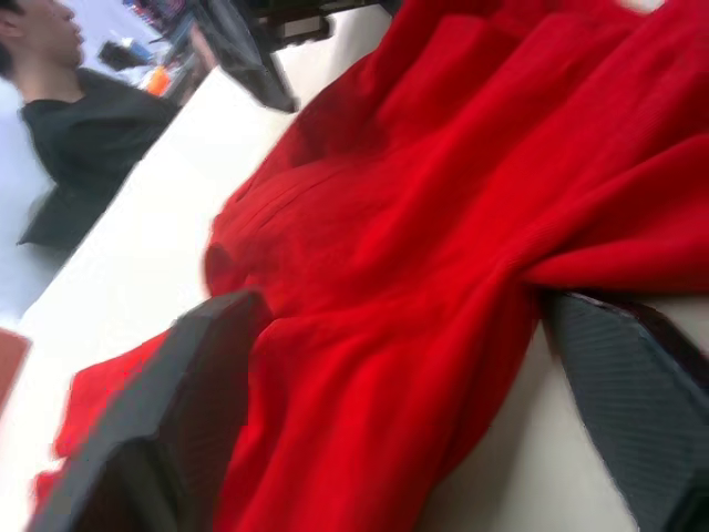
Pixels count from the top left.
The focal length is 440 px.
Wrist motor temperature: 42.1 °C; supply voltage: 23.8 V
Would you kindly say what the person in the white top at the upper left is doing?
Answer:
The person at the upper left is actually wearing a dark top, and what they are doing isn't clear from the photo.
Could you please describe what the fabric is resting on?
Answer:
The red fabric is resting on a pale, whitish table surface.
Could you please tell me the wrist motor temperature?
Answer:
42.1 °C
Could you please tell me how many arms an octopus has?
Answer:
Eight arms.
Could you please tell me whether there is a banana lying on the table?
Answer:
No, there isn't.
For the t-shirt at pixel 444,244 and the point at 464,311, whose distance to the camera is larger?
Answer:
t-shirt at pixel 444,244
